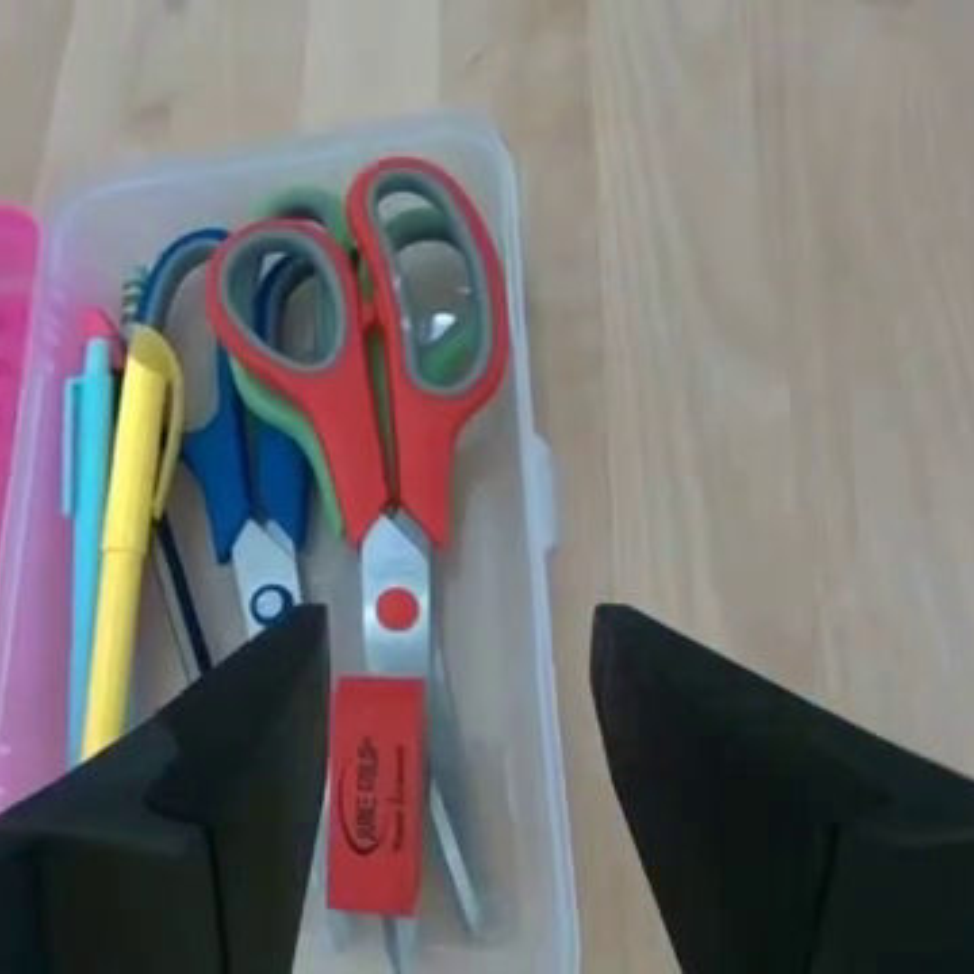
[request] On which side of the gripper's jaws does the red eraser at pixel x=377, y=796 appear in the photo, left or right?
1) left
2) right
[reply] 1
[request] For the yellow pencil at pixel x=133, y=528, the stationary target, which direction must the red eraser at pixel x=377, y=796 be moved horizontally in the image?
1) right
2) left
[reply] 2
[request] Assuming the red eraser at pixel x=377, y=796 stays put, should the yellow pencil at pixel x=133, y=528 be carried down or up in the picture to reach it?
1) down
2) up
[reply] 1
